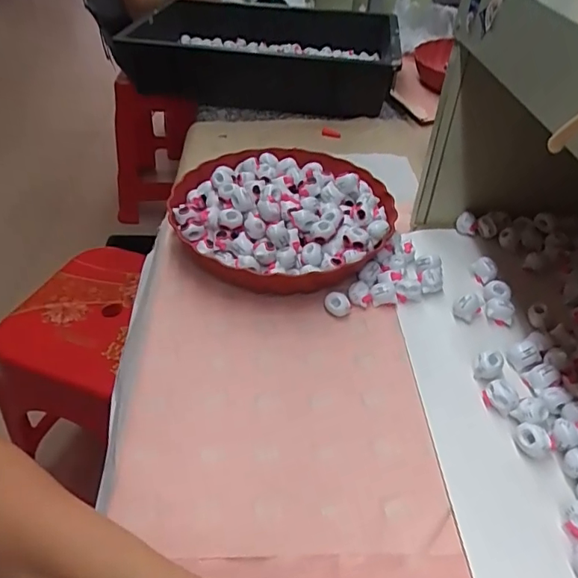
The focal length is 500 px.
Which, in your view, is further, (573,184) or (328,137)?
(328,137)

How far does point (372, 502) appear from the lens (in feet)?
1.186

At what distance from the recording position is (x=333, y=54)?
116.5 centimetres

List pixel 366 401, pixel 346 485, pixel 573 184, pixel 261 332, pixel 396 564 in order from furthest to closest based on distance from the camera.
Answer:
pixel 573 184 → pixel 261 332 → pixel 366 401 → pixel 346 485 → pixel 396 564

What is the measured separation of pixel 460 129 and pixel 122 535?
478 mm

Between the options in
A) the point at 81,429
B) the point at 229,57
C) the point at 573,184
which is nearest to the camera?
the point at 573,184

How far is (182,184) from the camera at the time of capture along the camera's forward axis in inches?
23.94

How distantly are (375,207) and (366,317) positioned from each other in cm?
13.4

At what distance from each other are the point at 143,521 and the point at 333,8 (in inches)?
52.49

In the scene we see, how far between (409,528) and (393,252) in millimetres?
292

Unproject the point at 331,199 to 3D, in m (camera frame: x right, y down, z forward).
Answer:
(0.048, -0.103, 0.577)

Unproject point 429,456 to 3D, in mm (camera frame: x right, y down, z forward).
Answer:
(109, 131, 393)

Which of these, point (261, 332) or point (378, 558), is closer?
point (378, 558)

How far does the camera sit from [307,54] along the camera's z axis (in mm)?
1113

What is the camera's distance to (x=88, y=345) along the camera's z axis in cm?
78.9

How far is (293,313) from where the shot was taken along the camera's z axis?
506 millimetres

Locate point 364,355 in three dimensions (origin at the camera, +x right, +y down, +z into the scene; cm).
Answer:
(7.1, 6.3, 47.2)

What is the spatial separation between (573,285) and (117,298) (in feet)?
2.341

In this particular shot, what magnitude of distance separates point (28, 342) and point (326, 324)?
0.533m

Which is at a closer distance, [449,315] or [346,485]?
[346,485]

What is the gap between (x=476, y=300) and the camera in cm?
48.0

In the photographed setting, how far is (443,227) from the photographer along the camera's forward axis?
2.002 feet

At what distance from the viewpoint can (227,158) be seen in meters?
0.654
